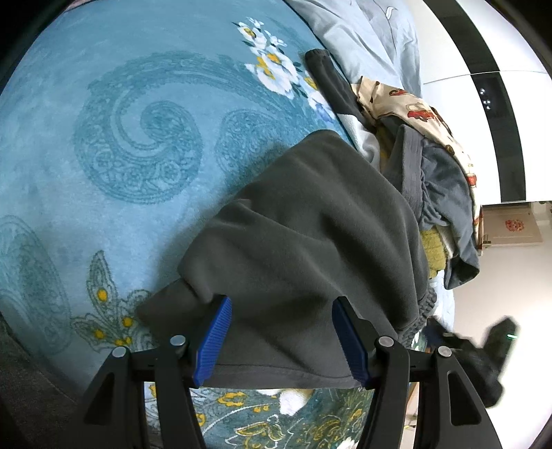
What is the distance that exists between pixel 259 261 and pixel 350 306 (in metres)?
0.06

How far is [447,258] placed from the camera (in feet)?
1.17

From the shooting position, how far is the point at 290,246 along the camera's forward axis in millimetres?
124

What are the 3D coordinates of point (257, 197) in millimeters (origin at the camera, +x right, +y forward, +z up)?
(-15, 143, 29)

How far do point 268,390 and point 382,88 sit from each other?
0.57 meters

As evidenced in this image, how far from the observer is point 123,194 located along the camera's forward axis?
11.6 centimetres

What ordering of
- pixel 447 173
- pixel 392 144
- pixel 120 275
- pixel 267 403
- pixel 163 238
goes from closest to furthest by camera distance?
pixel 120 275 → pixel 163 238 → pixel 267 403 → pixel 447 173 → pixel 392 144

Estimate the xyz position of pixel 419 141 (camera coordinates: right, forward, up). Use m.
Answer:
(0.237, 0.271, 0.168)

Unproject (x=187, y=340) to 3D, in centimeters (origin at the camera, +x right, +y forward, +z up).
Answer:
(-3.7, 7.3, -4.0)

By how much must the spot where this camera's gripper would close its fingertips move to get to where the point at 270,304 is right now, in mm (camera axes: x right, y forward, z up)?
(-5, -5, -4)

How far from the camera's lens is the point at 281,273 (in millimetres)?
124

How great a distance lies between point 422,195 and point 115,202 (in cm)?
37.7

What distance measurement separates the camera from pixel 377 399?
0.05 metres

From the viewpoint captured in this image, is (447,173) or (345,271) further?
(447,173)

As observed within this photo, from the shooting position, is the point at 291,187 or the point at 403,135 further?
the point at 403,135

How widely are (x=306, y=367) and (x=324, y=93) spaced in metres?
0.37

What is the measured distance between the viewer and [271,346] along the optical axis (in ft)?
0.41

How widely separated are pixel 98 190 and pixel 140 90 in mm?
96

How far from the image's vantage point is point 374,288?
5.68 inches

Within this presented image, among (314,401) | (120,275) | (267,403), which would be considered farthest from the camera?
(314,401)

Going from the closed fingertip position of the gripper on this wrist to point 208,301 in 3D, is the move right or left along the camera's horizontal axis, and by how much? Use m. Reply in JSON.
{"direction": "left", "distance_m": 0.040}

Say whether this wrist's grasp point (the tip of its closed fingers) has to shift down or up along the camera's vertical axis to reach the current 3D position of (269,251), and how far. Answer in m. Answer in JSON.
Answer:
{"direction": "up", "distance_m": 0.029}

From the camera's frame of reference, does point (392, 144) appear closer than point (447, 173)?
No

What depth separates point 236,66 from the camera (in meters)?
0.18

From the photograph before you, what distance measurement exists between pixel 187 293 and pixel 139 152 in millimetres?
109

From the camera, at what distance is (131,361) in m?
0.06

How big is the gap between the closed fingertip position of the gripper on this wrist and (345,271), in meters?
0.05
